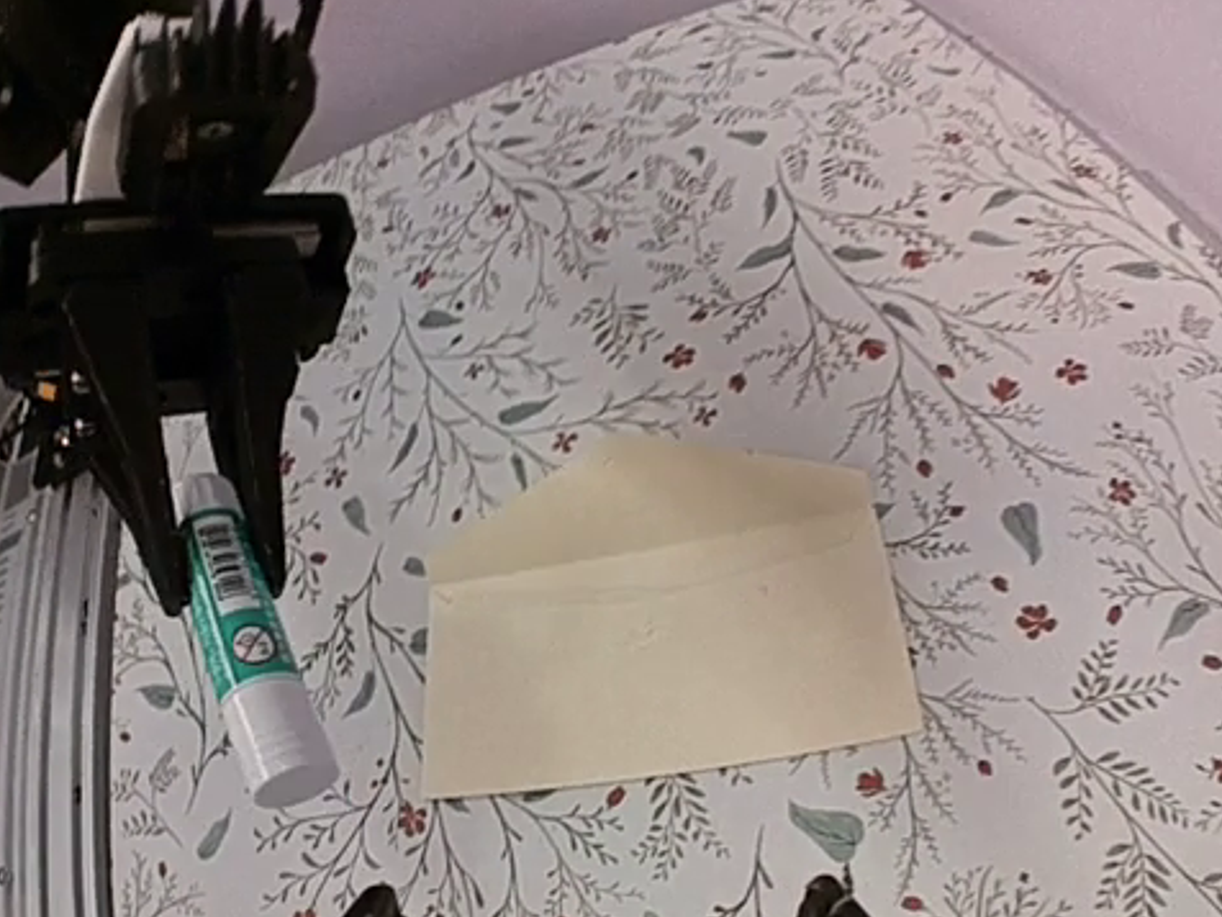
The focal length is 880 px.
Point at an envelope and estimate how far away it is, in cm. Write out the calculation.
Pixel: (676, 607)
Endpoints: (429, 634), (887, 572)
Apparent size = sqrt((887 - 429)^2 + (634 - 572)^2) = 462 px
Physical size ≈ 21.6 cm
Distance = focal length * physical size / apparent size = 880 * 21.6 / 462 = 41.1 cm
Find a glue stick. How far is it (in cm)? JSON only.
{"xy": [278, 735], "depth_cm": 15.7}
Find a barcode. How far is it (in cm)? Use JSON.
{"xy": [227, 561], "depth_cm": 18.2}
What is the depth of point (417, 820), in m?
0.366
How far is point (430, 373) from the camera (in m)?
0.526
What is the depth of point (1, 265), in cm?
17.9
